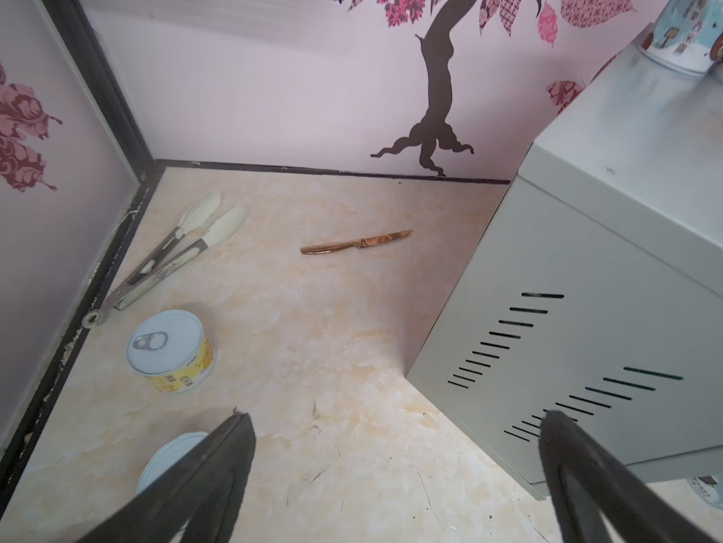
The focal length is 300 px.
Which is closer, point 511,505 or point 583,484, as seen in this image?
point 583,484

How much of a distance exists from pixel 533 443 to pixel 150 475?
14.52 inches

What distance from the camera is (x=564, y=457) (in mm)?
79

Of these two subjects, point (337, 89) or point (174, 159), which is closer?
point (337, 89)

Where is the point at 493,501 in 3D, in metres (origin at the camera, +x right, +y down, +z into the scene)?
(0.159, 0.256, 0.357)

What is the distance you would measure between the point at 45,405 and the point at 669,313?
1.937 ft

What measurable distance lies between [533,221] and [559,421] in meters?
0.127

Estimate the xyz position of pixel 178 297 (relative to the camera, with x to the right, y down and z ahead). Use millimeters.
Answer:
(-263, 34, 477)

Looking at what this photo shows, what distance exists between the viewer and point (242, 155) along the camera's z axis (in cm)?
67.0

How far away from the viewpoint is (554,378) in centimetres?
23.5

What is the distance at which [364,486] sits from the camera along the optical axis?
1.181ft

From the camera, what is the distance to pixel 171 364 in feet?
1.197

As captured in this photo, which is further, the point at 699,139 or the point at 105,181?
the point at 105,181

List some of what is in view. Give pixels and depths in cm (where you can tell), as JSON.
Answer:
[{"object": "yellow can", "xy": [171, 350], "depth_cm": 37.3}, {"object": "pale-lidded can", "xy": [173, 451]}]

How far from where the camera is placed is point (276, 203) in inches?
23.84

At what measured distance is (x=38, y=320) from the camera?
456mm

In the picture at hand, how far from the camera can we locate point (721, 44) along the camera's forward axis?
0.260 m

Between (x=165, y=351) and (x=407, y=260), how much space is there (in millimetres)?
371
